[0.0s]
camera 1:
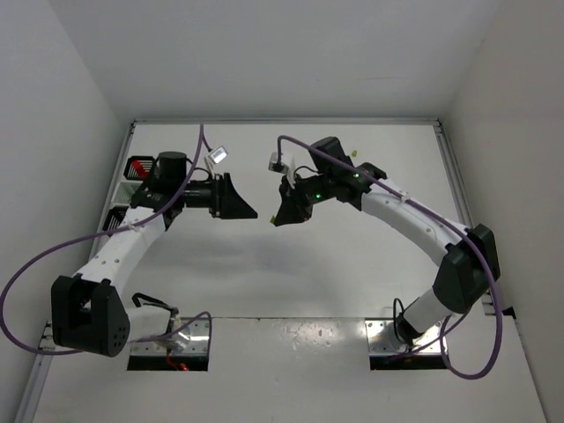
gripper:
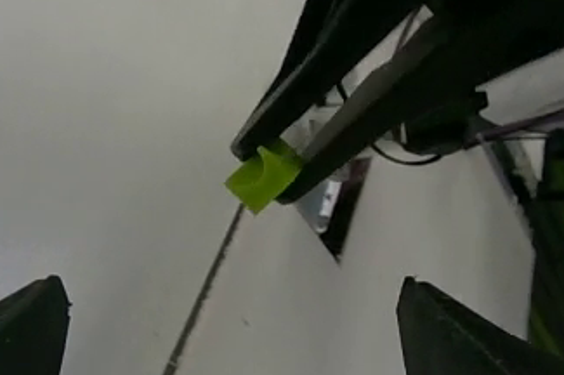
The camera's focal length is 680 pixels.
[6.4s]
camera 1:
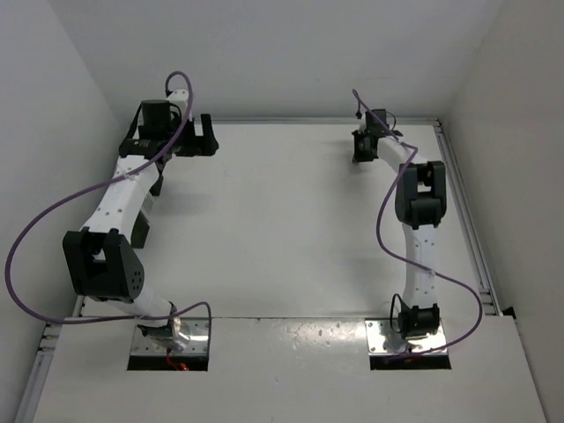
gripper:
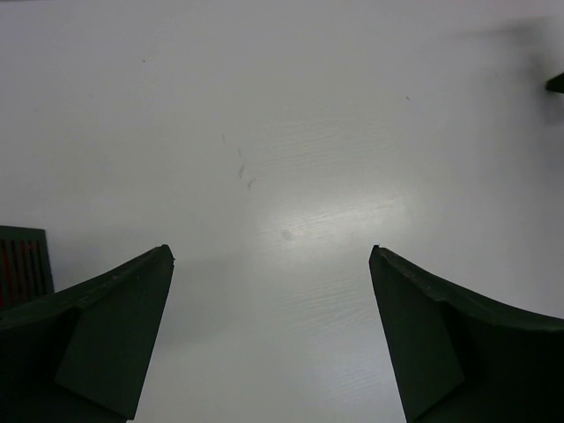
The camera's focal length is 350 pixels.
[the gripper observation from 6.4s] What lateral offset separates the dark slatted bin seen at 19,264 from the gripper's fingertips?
Left: 8.3 inches.

